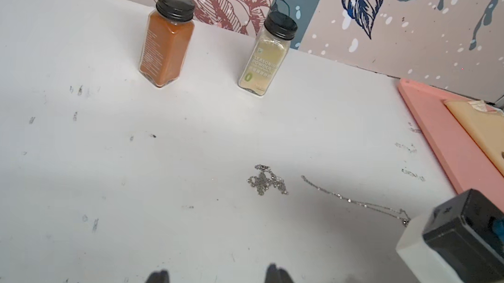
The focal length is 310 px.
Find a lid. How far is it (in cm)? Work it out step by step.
Position in the image: (176, 4)
Opposite edges: (157, 0), (193, 11)
Size in the image = √((193 − 157)² + (11 − 0)²) = 38 px
Actual size ≈ 4.1 cm
Distance = focal length × actual size ÷ size in the image = 310 × 4.1 ÷ 38 = 33.4 cm
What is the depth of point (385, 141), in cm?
49.4
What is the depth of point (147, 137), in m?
0.347
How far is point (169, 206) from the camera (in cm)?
30.3
